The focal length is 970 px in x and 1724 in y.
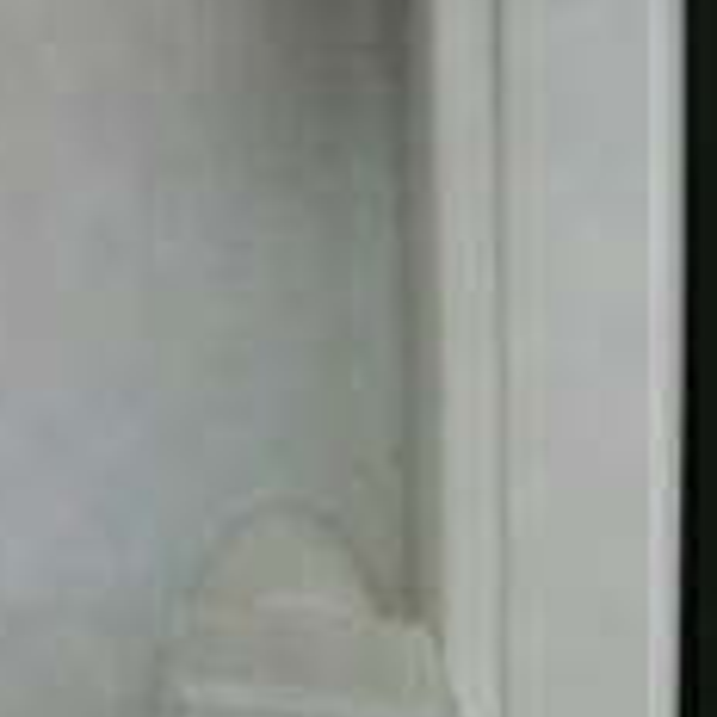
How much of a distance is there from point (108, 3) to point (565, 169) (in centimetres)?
6.2

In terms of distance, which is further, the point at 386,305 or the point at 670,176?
the point at 386,305

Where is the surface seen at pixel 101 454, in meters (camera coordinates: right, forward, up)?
(-0.037, 0.137, -0.008)

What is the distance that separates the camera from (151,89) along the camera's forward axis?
13.5cm

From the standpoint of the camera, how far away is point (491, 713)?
119mm

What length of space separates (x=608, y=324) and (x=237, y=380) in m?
0.051

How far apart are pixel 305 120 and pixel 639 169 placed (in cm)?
4.5

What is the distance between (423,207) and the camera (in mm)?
126

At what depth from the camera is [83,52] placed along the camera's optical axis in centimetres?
13.3

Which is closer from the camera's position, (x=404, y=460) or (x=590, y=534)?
(x=590, y=534)

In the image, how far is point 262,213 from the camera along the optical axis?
5.44 inches

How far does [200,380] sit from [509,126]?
0.049 meters

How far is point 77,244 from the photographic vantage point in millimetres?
135

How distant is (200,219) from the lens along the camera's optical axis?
0.137 m

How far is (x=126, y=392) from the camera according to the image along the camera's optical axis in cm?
13.7

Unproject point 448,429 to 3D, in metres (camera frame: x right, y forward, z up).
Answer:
(0.011, 0.117, -0.005)

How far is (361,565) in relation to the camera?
14.3 cm

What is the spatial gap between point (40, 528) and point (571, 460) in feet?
0.241

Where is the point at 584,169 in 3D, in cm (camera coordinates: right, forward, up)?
(2.5, 11.6, 1.2)

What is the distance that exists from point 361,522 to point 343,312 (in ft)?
0.058
